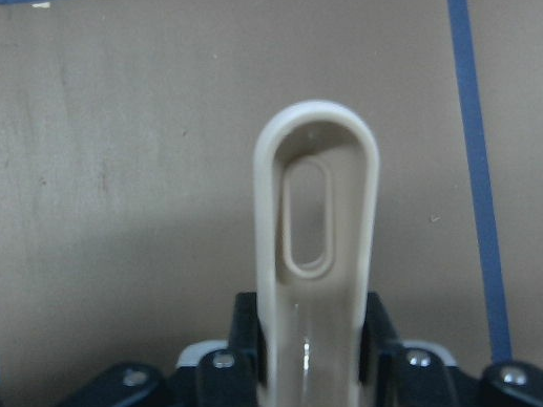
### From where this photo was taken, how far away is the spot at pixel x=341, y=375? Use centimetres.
15.4 cm

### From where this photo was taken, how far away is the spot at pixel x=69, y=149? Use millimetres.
224 mm

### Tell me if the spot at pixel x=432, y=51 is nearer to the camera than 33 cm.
yes

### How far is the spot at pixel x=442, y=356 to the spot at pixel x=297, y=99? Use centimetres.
14.9 cm

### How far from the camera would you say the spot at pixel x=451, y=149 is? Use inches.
9.1 in

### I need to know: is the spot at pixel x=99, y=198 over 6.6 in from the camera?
yes

